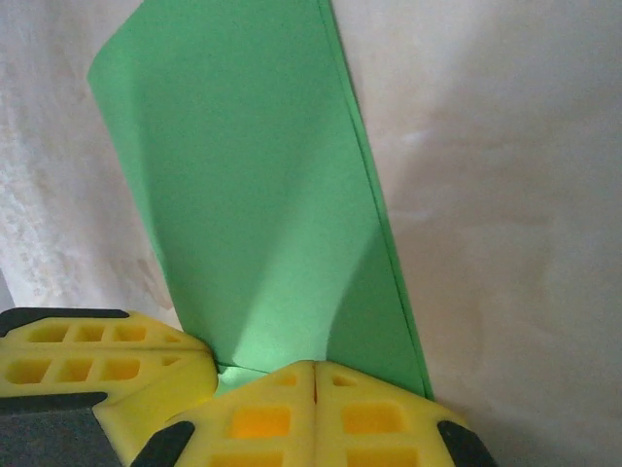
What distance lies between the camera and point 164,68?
0.329ft

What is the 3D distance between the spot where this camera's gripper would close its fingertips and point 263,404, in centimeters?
2.5

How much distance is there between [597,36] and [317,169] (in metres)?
0.046

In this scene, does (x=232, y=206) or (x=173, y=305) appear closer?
(x=232, y=206)

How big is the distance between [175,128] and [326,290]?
0.062 metres

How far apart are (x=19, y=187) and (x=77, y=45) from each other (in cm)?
19.0

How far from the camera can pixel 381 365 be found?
7.9 centimetres

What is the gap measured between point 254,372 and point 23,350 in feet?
0.224

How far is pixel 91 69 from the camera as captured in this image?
0.430ft

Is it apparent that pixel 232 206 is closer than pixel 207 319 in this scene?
Yes

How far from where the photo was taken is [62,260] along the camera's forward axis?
0.249 metres

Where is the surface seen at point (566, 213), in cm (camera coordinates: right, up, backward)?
(3.3, 0.3, -4.9)

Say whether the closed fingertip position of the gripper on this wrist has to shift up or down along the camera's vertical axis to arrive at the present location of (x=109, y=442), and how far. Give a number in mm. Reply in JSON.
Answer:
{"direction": "down", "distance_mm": 20}

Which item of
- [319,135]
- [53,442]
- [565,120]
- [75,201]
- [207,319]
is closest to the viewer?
[565,120]

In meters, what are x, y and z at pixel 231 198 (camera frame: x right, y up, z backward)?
(-0.020, 0.010, -0.097)

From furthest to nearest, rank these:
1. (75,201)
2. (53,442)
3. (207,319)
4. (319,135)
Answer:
(75,201)
(207,319)
(53,442)
(319,135)

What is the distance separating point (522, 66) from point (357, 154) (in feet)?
0.093

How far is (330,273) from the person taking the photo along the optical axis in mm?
81

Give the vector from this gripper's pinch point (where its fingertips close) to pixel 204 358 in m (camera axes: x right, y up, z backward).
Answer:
(-0.036, -0.005, -0.033)

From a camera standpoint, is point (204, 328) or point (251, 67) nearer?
point (251, 67)

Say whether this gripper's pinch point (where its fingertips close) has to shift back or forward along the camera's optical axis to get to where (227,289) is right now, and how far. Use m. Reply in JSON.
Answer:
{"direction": "forward", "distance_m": 0.020}

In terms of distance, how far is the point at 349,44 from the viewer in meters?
0.062

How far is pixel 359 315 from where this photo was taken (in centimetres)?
7.9

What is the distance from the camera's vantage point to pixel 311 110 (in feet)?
0.235

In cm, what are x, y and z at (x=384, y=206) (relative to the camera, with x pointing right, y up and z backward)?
(1.3, 0.5, -6.7)

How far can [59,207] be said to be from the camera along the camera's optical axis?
8.47 inches

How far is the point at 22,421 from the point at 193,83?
0.093 m
